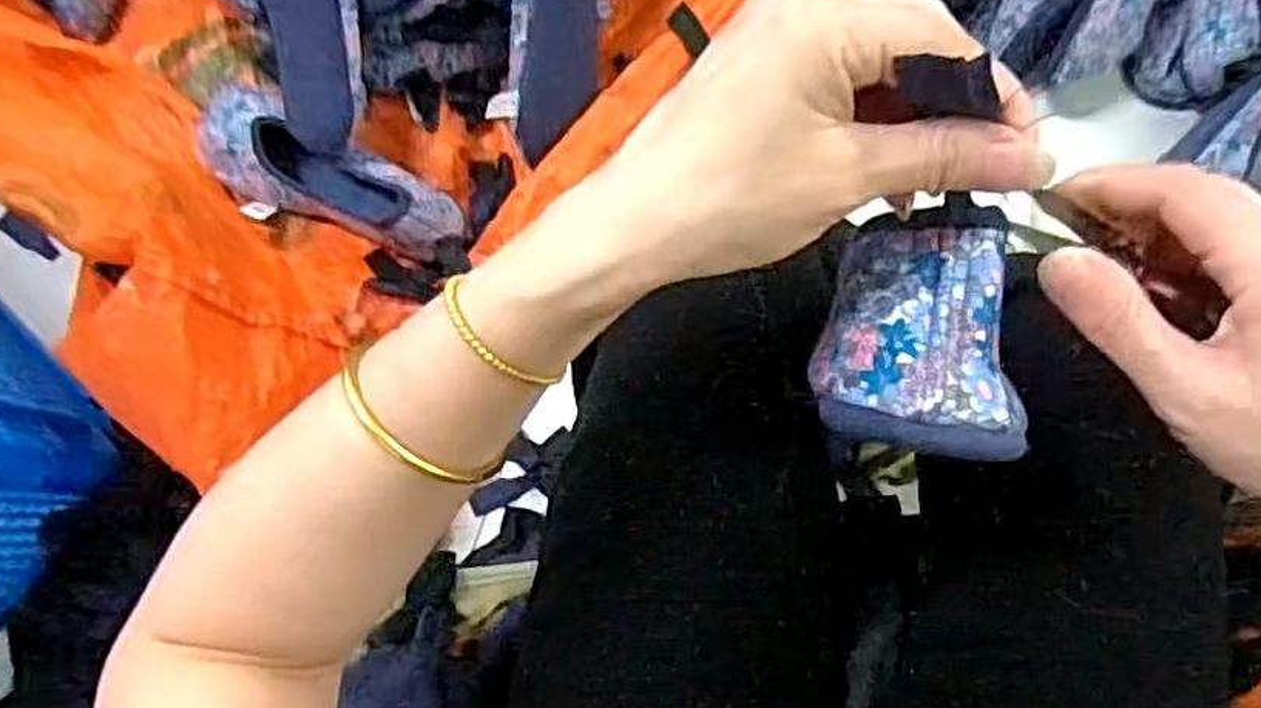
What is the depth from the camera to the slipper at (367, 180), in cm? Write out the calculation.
Opposite edges: (208, 99), (458, 246)
Real size across the view ≈ 26.2 cm
Size in the image = √((458 - 208)² + (246 - 99)²) = 290 px
Focal length ≈ 920 px
Depth = focal length × real size / size in the image = 920 × 26.2 / 290 = 83.1 cm
